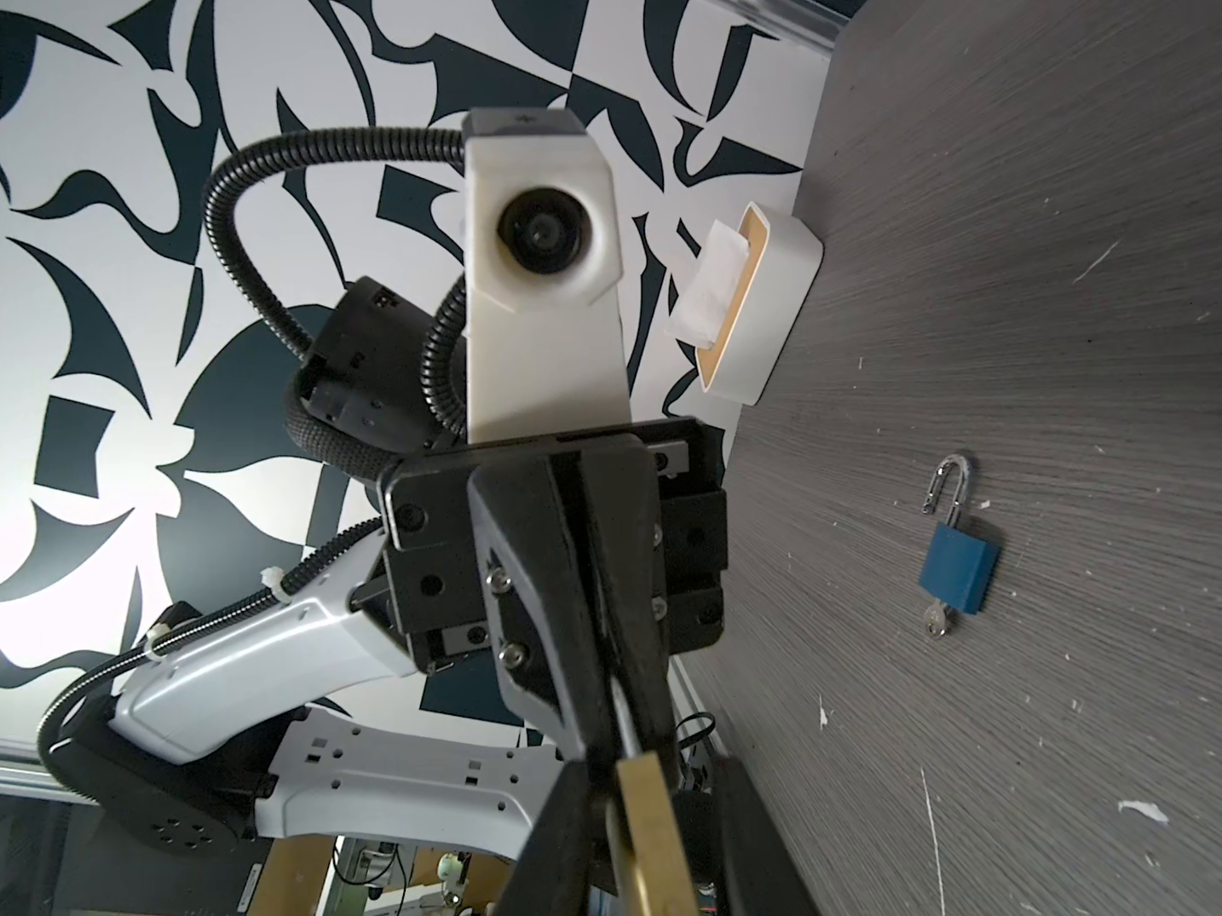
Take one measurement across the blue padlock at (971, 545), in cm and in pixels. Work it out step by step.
Actual span ~ 3.2 cm
Opposite edges: (931, 543), (999, 547)
Span in pixels = sqrt((999 - 931)**2 + (547 - 543)**2) = 68 px
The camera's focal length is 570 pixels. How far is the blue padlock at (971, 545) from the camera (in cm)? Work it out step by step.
Distance from the camera = focal length * actual span / span in pixels = 570 * 3.2 / 68 = 26.8 cm
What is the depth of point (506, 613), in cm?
14.6
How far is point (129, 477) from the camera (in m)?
0.632
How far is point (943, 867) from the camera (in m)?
0.269
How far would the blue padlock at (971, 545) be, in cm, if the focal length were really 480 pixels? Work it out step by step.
Distance from the camera = focal length * actual span / span in pixels = 480 * 3.2 / 68 = 22.6 cm
